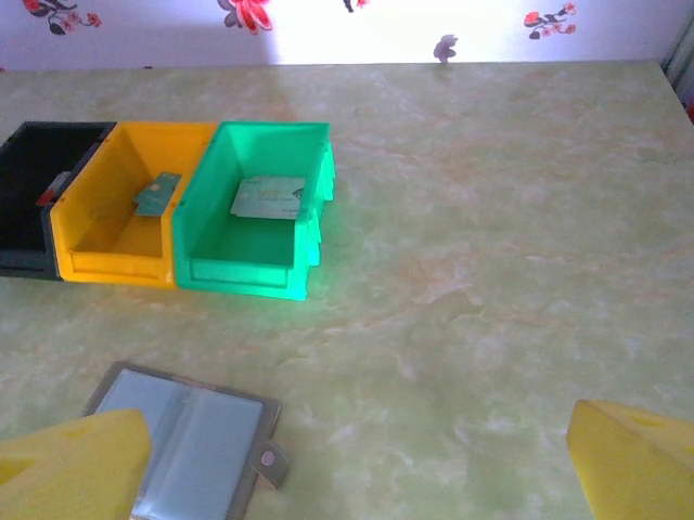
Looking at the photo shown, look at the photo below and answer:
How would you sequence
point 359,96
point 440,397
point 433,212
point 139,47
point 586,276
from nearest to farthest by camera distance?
1. point 440,397
2. point 586,276
3. point 433,212
4. point 359,96
5. point 139,47

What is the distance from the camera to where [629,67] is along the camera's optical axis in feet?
1.910

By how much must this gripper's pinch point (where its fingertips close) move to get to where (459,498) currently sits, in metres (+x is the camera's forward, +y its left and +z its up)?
(0.198, -0.074, -0.129)

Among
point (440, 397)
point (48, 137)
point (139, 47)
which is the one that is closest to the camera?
point (440, 397)

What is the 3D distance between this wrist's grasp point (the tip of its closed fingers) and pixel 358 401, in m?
0.257

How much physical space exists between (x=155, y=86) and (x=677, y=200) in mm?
719

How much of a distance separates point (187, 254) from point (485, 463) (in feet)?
0.977

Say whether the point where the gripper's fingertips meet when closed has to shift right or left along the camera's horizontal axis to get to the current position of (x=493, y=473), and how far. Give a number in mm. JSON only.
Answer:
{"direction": "right", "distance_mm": 101}

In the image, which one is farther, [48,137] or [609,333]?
[48,137]

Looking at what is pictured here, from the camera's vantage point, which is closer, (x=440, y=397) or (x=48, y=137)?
(x=440, y=397)

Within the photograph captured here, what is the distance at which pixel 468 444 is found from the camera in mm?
311

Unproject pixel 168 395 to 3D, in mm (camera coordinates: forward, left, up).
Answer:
(344, 149, -111)

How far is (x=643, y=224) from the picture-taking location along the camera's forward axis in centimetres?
41.9

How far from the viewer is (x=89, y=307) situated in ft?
1.362

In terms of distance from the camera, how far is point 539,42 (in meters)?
0.591

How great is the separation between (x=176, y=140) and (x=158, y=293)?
6.79 inches

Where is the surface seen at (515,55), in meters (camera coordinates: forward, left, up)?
(0.610, -0.241, 0.299)

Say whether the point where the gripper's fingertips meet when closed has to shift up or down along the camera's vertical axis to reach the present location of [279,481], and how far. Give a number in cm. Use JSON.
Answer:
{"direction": "down", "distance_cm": 12.4}

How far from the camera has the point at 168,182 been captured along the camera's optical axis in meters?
0.494

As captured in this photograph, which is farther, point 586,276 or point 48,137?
point 48,137

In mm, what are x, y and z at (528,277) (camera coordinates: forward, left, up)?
(394, -167, -16)

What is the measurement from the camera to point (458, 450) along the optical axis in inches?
12.20

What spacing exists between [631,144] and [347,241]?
0.357m

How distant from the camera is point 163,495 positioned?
0.300m

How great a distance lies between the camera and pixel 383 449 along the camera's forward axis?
1.033 ft

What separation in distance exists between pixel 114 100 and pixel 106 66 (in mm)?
113

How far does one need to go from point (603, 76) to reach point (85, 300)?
2.295 ft
